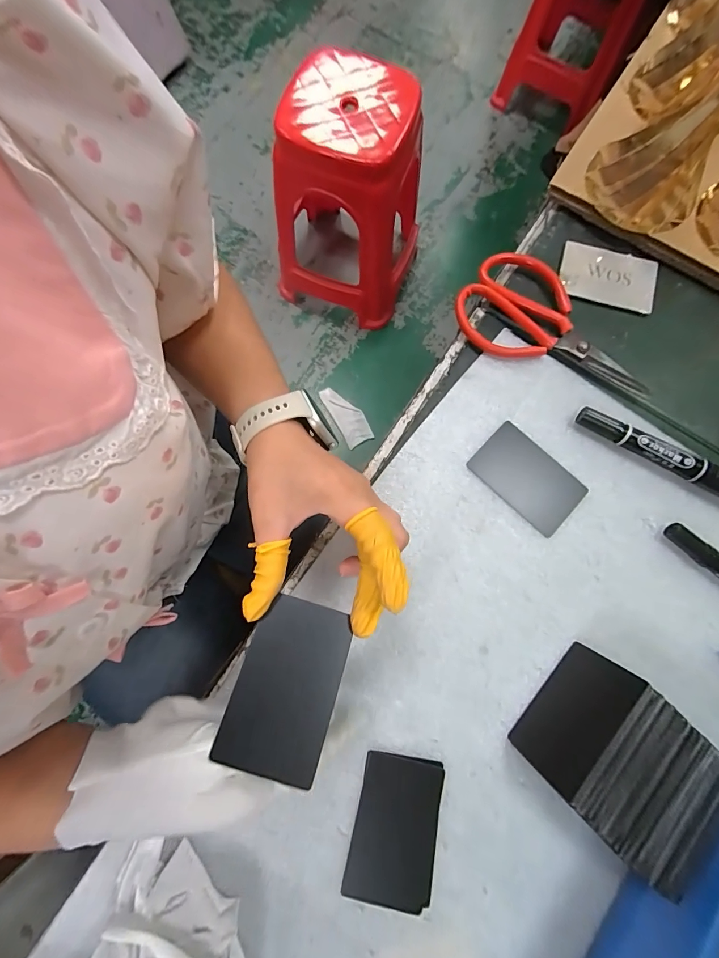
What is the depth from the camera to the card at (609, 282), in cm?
33.8
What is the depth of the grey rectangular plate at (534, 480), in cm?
30.5
